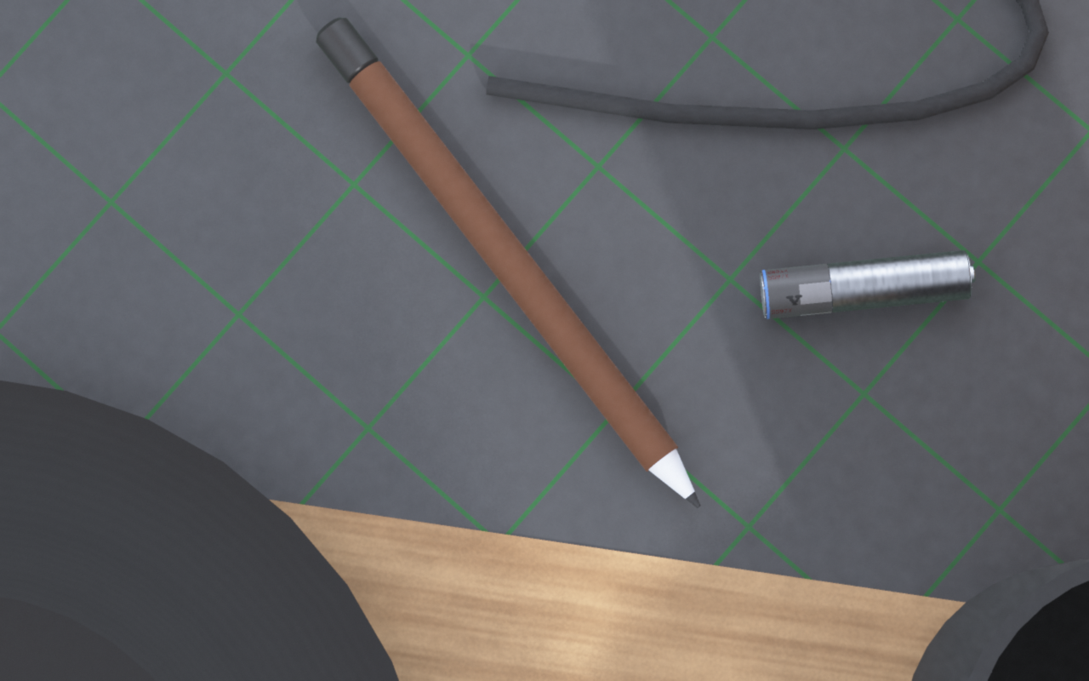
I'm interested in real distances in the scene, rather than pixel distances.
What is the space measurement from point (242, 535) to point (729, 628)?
105 millimetres

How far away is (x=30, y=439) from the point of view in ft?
1.821

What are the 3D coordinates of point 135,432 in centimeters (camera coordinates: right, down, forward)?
(-8.6, 1.9, 55.2)

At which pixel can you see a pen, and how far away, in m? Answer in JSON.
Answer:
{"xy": [504, 255], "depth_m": 0.561}

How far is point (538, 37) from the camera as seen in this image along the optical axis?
0.575 meters

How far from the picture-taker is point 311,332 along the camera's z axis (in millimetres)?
570

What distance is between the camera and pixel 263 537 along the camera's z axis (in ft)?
1.803

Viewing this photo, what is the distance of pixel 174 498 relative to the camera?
21.75 inches

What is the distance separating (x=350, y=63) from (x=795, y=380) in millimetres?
118

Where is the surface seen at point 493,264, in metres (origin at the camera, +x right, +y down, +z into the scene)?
(-0.011, -0.016, 0.563)

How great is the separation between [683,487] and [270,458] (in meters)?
0.090

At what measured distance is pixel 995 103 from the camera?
56.9 cm

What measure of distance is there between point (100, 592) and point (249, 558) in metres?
0.034

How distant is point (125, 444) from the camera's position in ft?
1.814

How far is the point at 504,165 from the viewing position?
572 millimetres
